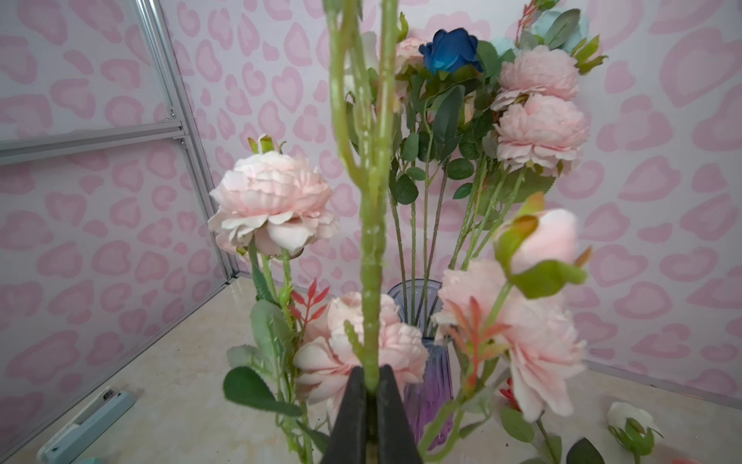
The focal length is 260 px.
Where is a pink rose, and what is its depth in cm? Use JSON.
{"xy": [271, 195], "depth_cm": 13.6}
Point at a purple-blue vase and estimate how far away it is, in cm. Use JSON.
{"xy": [426, 397], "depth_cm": 34.5}
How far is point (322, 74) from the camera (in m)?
0.485
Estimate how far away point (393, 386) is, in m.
0.081
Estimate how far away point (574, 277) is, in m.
0.081
